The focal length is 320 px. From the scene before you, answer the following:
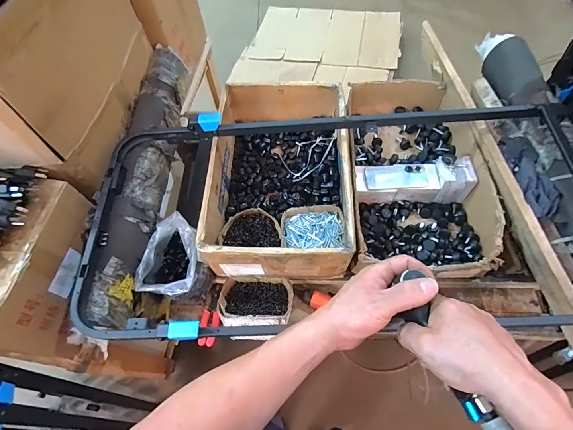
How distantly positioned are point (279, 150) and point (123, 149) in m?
0.441

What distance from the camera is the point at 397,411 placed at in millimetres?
1171

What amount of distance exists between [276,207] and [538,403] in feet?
2.323

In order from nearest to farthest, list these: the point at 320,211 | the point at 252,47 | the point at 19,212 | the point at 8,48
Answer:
the point at 8,48 < the point at 19,212 < the point at 320,211 < the point at 252,47

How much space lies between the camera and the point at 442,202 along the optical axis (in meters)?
0.896

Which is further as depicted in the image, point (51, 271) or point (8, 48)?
point (51, 271)

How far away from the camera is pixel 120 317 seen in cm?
68.1

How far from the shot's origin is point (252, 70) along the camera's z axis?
2.083 meters

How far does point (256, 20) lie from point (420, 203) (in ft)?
7.469

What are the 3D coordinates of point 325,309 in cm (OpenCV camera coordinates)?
(4.6, 11.3, 38.2)

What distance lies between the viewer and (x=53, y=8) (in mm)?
617

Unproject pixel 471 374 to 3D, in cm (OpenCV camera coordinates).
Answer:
(16.7, 14.4, 29.0)

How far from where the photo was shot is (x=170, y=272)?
820mm

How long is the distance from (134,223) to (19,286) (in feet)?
0.774

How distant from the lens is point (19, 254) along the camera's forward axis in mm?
632

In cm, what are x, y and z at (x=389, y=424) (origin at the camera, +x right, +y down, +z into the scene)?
(37.7, 76.7, 117.7)

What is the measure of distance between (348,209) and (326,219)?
0.407ft

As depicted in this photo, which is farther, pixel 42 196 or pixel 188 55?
pixel 188 55

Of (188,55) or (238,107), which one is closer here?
(238,107)

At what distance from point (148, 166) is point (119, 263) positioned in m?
0.248

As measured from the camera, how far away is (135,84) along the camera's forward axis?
0.908 metres

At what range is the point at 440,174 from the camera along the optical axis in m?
0.851

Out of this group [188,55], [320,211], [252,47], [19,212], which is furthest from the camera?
[252,47]
